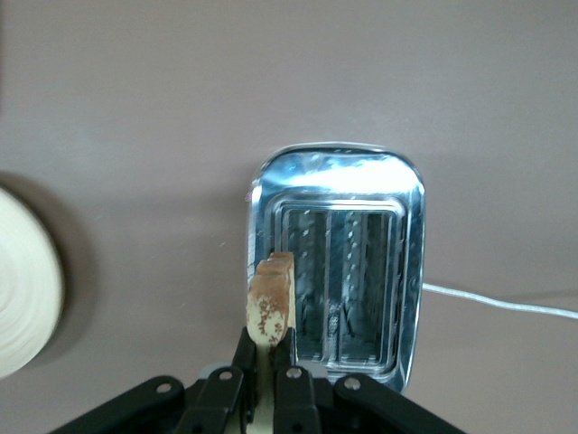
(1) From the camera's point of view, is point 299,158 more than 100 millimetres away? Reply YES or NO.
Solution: YES
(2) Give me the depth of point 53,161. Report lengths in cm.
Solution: 48.1 centimetres
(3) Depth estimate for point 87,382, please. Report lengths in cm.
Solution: 52.4 centimetres
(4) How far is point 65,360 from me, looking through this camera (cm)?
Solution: 52.2 centimetres
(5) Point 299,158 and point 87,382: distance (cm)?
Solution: 49.2 centimetres
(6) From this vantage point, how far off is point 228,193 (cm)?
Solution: 47.7 centimetres
